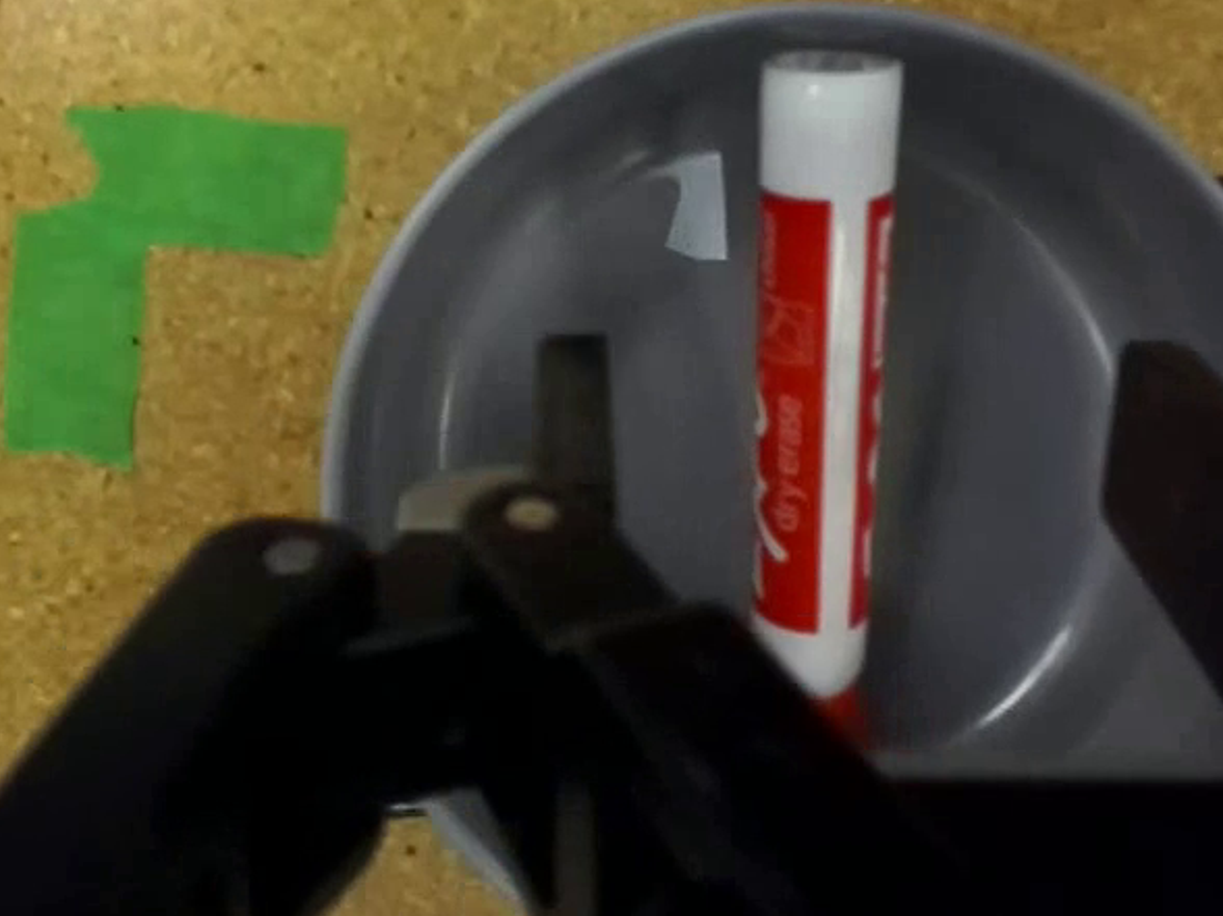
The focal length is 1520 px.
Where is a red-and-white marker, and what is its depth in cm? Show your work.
Position in the image: (825, 383)
Edge pixels: (757, 378), (881, 385)
Size in the image = √((881 - 757)² + (385 - 378)²) = 124 px
Actual size ≈ 1.6 cm
Distance = focal length × actual size / size in the image = 1520 × 1.6 / 124 = 19.6 cm
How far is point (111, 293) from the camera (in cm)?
24.6
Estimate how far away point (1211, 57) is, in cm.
24.0
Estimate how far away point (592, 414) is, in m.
0.144
